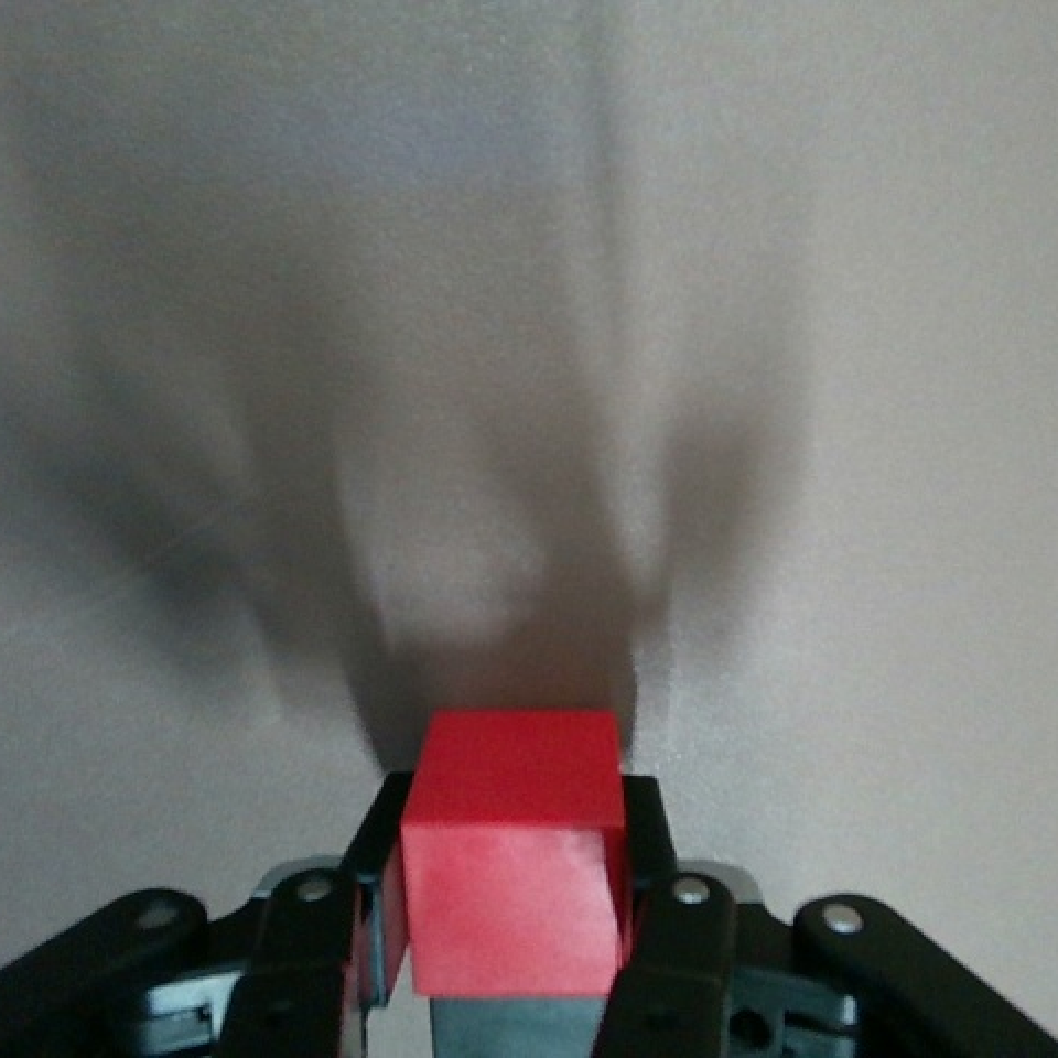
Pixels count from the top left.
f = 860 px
**i need the depth for the red cube
In centimeters, please. Reply in plain English.**
Its depth is about 13.5 cm.

**How wide is the red cube, for grasping purposes (centimeters)? Reply in plain English.**
I'd estimate 3.4 cm.

